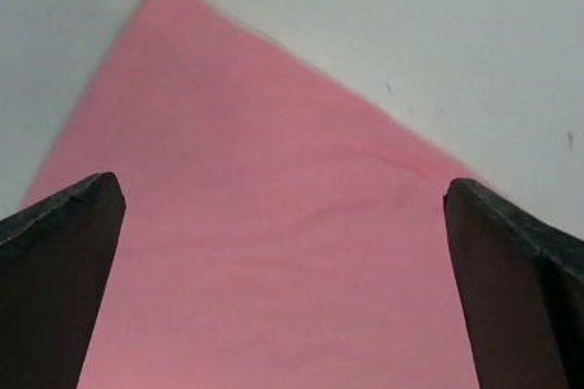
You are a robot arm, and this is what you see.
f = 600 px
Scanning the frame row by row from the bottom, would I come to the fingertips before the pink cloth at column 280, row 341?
no
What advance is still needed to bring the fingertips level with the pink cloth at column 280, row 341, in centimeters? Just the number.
3.8
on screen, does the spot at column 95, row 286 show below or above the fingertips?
below
